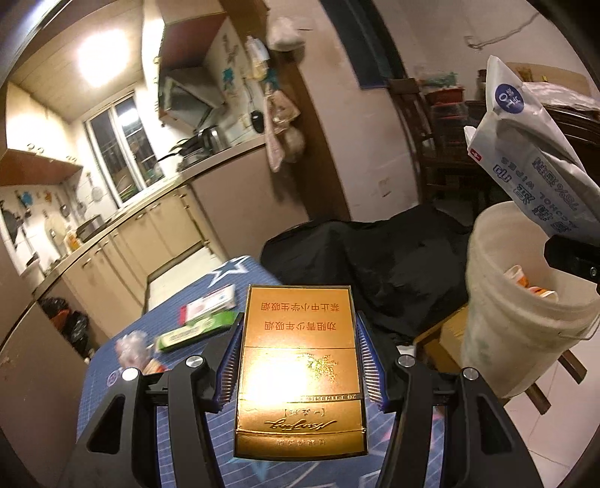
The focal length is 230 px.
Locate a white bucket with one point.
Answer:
(499, 311)

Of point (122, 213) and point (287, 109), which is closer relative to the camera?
point (287, 109)

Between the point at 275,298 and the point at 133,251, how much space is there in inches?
102.74

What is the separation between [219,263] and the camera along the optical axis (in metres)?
1.912

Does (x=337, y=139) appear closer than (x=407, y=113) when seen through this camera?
Yes

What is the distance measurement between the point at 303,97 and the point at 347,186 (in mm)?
455

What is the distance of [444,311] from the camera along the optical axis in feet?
2.004

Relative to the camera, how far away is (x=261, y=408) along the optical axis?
75mm

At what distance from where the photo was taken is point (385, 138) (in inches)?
43.26

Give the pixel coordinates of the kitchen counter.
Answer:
(153, 190)

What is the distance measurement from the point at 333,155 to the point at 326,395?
998 millimetres

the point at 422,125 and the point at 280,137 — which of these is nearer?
the point at 280,137

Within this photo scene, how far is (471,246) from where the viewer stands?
0.782 ft

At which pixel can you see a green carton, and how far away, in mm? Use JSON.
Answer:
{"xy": [195, 330], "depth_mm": 340}

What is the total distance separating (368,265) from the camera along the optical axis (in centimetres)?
83.8

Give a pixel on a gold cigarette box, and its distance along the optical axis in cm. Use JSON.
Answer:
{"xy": [300, 368], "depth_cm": 8.8}

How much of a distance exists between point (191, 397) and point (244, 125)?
1.597 meters

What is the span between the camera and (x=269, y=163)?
108.0 centimetres

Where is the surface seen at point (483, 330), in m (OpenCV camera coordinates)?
(0.245, 0.101, 0.220)

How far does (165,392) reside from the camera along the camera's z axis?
2.39 inches

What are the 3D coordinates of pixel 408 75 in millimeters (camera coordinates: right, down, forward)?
(847, -1387, 1222)
